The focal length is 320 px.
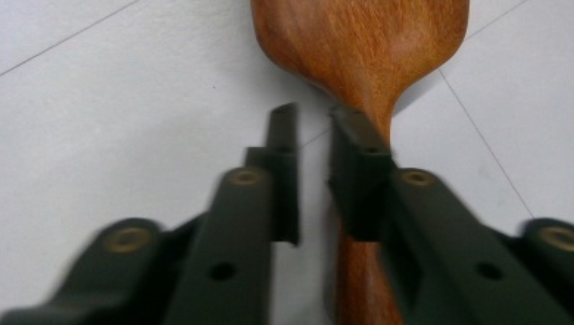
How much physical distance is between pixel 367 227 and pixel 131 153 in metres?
0.104

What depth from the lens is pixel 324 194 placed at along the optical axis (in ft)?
0.471

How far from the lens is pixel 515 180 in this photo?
0.151m

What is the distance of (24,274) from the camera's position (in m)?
0.132

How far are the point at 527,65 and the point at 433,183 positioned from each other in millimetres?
124

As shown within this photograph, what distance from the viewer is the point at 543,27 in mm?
155

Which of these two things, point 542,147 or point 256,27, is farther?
point 542,147

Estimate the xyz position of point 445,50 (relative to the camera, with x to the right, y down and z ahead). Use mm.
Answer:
(56, -40, 111)

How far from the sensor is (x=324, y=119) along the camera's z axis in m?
0.145

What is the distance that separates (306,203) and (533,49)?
136mm

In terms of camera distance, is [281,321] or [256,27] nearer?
[256,27]

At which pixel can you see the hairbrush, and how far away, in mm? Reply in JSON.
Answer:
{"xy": [356, 36], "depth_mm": 104}

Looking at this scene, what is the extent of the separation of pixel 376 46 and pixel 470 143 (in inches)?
3.11

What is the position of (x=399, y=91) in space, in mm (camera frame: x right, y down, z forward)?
(40, -25, 113)

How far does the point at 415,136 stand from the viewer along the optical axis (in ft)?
0.486

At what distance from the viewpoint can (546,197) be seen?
15.2 cm

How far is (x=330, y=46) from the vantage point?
10.4 centimetres

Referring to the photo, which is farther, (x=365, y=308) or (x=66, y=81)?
(x=66, y=81)
